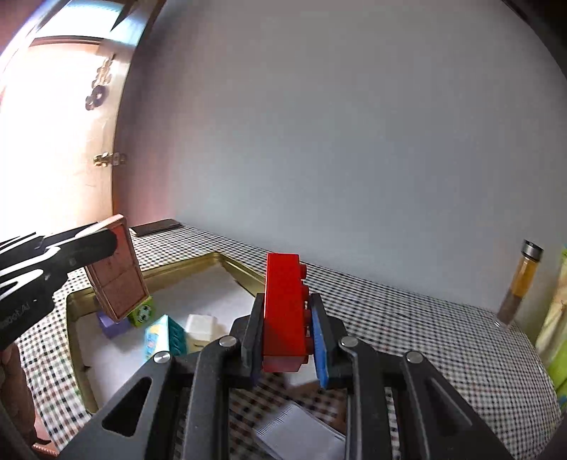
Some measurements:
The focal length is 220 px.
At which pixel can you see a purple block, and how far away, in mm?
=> (106,324), 183 mm
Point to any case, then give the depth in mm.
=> (119,276), 123 mm
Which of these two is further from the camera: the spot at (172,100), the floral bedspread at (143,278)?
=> Not in this picture.
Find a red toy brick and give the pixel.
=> (283,308)
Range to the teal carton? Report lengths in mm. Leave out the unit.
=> 179
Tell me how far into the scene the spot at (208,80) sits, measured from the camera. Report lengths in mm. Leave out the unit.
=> 510
